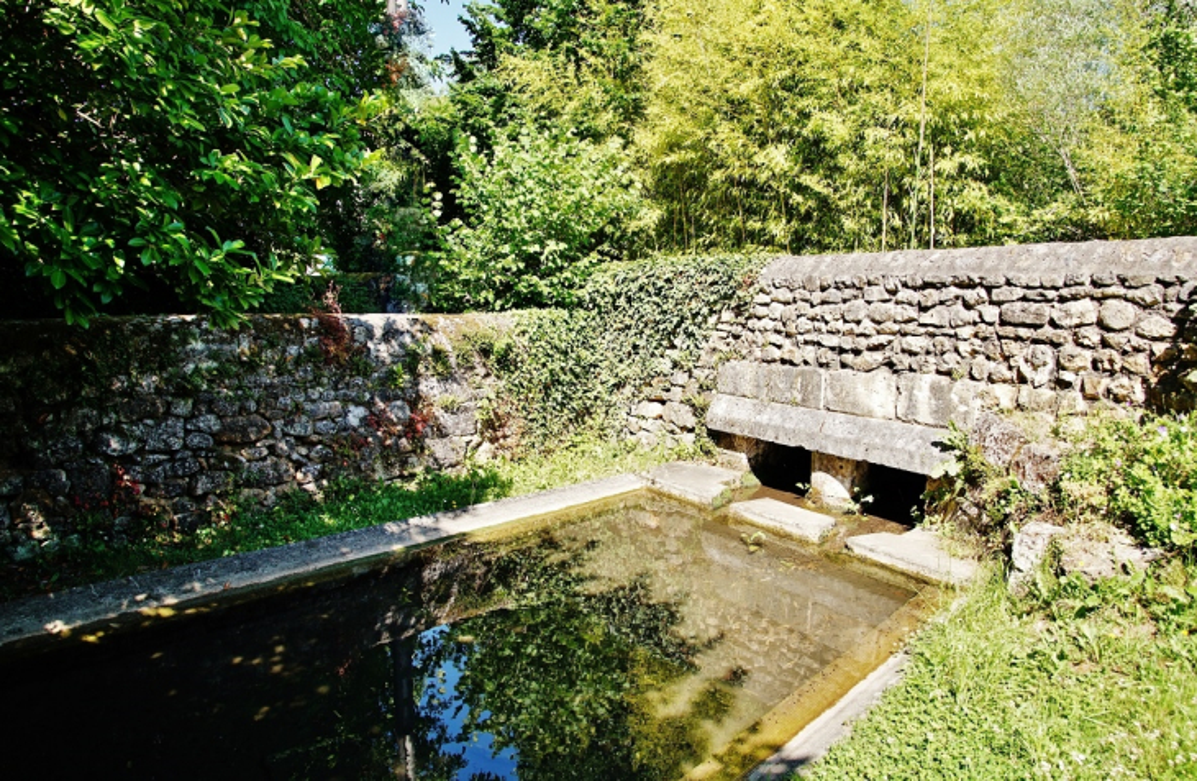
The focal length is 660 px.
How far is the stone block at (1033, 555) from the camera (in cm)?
344.1
